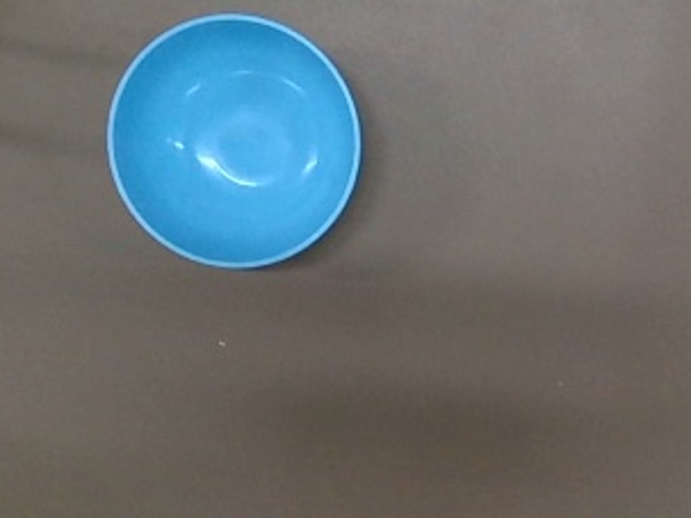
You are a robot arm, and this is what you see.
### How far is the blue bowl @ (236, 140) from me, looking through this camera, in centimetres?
51.9 centimetres

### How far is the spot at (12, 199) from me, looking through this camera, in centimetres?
55.4 centimetres

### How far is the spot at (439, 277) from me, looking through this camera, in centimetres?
53.2 centimetres

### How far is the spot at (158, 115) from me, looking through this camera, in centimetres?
50.3 centimetres

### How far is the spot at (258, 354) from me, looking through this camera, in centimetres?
55.2 centimetres

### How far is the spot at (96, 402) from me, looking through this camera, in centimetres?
56.8 centimetres

